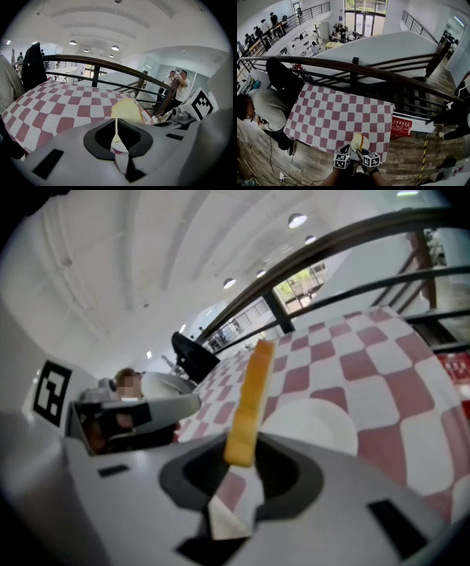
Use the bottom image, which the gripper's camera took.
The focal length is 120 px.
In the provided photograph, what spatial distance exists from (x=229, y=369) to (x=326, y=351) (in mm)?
465

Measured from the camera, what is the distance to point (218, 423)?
33.1 centimetres

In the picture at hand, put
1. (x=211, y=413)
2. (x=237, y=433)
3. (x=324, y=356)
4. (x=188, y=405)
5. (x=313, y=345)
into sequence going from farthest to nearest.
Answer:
1. (x=211, y=413)
2. (x=313, y=345)
3. (x=324, y=356)
4. (x=188, y=405)
5. (x=237, y=433)

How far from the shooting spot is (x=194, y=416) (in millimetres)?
478

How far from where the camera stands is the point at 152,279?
96.42 inches

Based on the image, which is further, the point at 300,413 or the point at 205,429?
the point at 205,429

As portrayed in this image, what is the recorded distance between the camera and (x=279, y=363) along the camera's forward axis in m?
0.355

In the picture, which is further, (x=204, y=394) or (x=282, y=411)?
(x=204, y=394)

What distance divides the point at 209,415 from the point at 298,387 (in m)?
0.299

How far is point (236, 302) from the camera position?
59.9cm

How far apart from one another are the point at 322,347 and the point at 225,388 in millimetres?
361

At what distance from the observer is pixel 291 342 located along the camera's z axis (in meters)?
0.405

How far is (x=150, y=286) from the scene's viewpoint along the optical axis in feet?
8.618

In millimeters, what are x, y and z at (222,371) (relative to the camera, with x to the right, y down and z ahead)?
(-76, -37, 691)

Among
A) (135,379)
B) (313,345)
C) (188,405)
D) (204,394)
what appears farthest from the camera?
(135,379)

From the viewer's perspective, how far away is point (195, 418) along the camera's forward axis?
0.458 meters

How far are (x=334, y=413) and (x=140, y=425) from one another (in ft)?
0.837

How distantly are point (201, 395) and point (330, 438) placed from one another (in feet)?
1.898

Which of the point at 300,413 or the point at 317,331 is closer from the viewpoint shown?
the point at 300,413

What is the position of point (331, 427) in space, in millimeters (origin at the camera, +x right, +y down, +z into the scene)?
(139, 73, 135)

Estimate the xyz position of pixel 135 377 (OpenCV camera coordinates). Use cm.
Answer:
(-74.1, -0.5, 74.1)

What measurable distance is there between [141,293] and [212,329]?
12.398 ft

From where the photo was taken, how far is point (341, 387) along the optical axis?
0.162 meters
